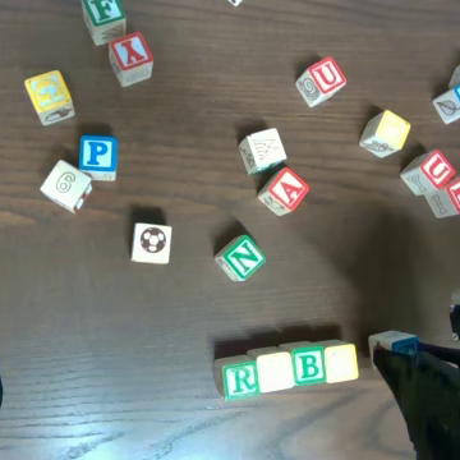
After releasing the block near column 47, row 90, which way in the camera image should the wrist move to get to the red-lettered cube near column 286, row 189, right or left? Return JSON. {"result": "right"}
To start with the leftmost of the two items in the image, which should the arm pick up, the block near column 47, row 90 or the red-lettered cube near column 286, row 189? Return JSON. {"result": "the block"}
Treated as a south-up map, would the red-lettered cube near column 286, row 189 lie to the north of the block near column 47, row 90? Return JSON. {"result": "yes"}
